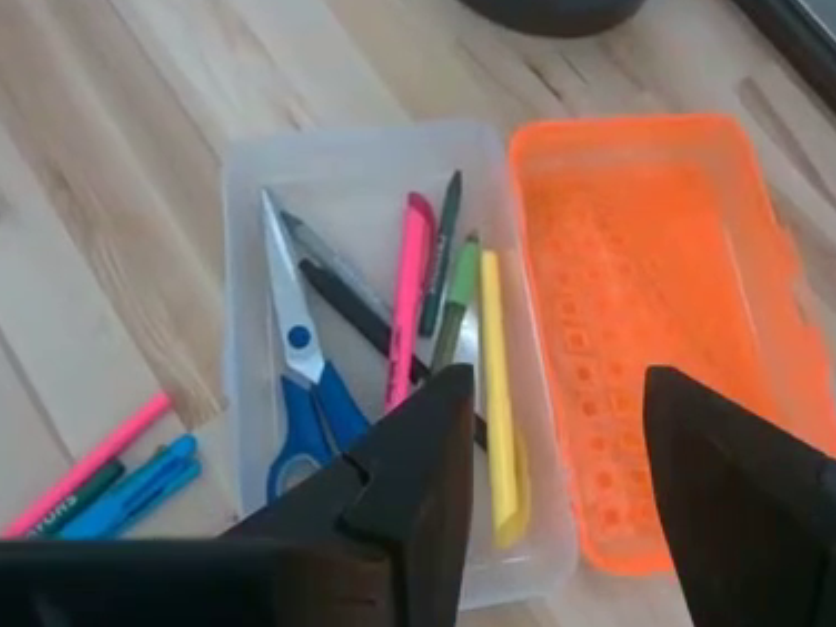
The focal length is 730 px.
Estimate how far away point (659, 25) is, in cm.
44.4
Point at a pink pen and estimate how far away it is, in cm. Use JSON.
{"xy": [419, 219], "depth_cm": 35.2}
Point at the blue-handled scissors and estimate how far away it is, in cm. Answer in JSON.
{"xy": [310, 383], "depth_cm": 32.5}
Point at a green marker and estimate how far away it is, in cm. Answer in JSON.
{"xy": [470, 254], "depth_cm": 35.1}
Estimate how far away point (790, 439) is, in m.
0.080
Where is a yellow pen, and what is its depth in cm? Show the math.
Position in the image: (508, 501)
Edges: (491, 251), (512, 544)
Apparent size = sqrt((512 - 491)**2 + (544 - 251)**2) = 294 px
Real size ~ 13.3 cm
Depth = focal length * real size / apparent size = 730 * 13.3 / 294 = 33.0 cm
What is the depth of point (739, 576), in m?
0.075
